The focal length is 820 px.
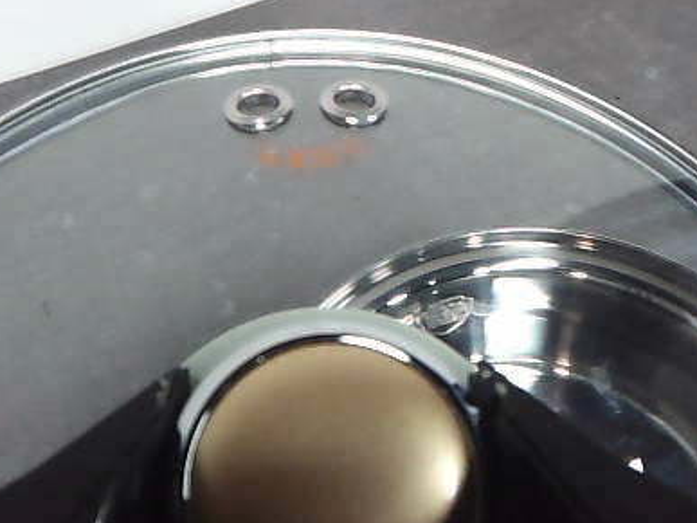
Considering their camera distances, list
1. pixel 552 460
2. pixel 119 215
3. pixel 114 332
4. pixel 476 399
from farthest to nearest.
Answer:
1. pixel 119 215
2. pixel 114 332
3. pixel 476 399
4. pixel 552 460

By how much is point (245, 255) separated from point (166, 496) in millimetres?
82

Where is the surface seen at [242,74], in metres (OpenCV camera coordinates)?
(-0.028, -0.049, 0.212)

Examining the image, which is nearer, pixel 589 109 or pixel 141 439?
pixel 141 439

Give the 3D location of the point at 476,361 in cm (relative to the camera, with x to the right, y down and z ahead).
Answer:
(2.9, 2.3, 19.0)

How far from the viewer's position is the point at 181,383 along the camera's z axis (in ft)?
0.405

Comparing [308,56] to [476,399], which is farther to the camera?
[308,56]

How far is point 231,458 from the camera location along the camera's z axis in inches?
4.18

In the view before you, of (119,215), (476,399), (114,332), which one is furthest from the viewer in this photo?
(119,215)

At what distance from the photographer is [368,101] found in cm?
21.2

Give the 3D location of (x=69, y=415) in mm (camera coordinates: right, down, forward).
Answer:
(-56, 31, 164)

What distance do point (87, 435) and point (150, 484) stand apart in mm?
10

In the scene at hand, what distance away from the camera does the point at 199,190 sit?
0.655 ft

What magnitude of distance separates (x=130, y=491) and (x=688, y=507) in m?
0.063

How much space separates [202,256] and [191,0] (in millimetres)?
643

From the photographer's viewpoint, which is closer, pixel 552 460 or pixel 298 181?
pixel 552 460

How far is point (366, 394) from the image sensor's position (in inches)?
4.30

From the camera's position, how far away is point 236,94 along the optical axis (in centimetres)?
20.9

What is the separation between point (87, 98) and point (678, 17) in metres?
0.651

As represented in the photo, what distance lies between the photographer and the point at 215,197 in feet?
0.650

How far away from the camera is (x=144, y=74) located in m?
0.208

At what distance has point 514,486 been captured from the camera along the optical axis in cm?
10.8

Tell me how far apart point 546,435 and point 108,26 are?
73.6 centimetres
